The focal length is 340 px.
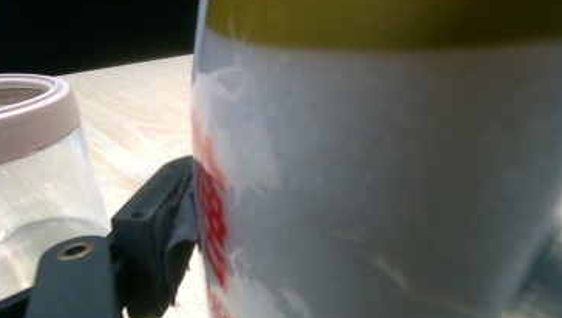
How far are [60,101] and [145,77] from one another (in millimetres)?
390

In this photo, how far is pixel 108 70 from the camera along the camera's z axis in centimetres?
54.5

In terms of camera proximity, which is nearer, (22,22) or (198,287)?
(198,287)

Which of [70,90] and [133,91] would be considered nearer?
[70,90]

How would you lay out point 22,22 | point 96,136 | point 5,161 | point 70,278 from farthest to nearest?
1. point 22,22
2. point 96,136
3. point 5,161
4. point 70,278

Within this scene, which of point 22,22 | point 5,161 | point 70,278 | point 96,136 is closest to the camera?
point 70,278

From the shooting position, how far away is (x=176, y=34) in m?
0.784

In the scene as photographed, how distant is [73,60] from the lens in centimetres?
68.8

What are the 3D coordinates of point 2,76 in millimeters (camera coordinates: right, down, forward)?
(-138, -41, 167)

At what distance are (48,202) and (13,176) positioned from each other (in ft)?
0.065

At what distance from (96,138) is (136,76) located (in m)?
0.222

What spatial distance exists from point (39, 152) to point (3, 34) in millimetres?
666

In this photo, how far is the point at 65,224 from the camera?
0.155m

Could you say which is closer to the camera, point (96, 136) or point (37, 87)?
point (37, 87)

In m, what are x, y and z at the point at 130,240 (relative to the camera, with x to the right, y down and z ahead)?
(-0.029, 0.016, 0.066)

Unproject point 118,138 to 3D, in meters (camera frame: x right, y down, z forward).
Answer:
(-0.157, -0.020, 0.325)

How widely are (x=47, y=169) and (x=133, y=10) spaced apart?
2.266 feet

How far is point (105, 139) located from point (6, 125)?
0.213 meters

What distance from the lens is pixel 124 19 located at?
70.8 centimetres

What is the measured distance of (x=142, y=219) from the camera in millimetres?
65

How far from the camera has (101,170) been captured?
27.1cm

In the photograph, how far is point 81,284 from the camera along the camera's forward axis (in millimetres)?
55

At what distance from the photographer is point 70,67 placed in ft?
2.258
